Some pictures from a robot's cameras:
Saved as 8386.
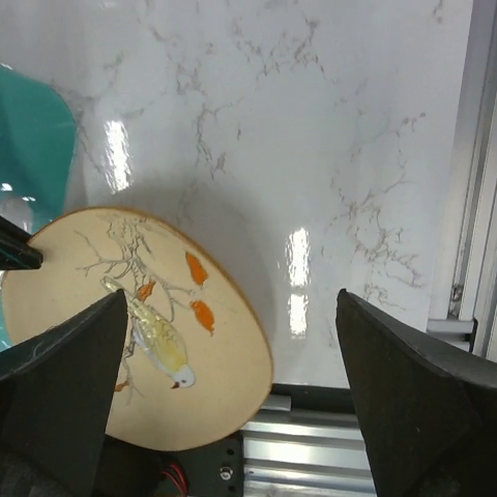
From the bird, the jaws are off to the right as seen in the photo.
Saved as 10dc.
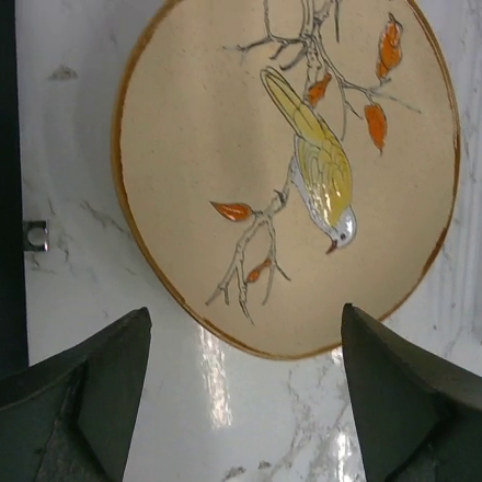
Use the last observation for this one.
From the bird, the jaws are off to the left as seen in the photo.
